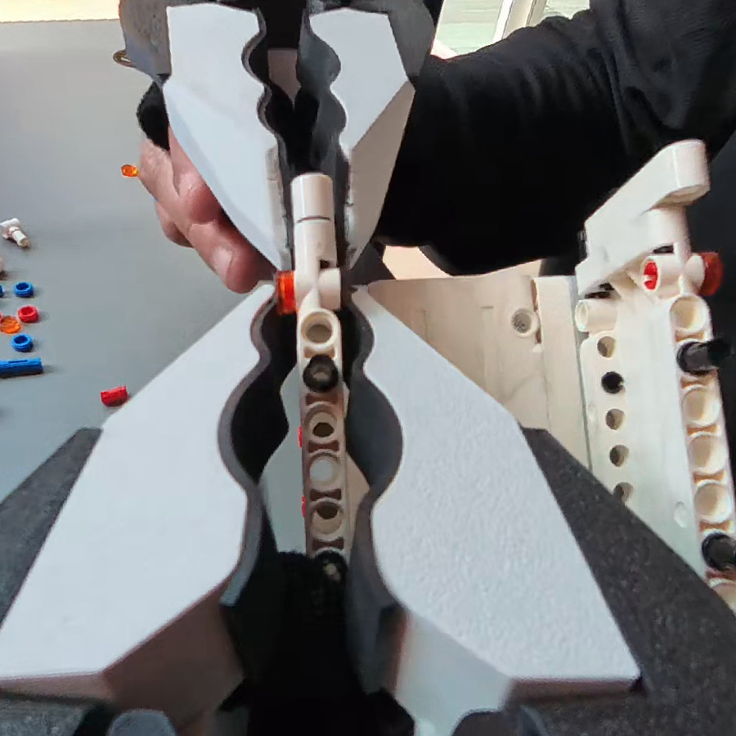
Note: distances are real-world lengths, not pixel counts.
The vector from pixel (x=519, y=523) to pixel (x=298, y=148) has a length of 6.9 inches.
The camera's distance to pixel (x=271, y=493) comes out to 9.1 inches.
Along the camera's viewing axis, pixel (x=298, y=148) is 8.8 inches out.
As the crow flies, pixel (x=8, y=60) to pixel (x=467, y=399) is 18.4 inches.
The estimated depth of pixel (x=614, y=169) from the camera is 14.8 inches.
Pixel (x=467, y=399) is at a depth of 4.1 inches.
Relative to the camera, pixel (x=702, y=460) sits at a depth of 4.7 inches.
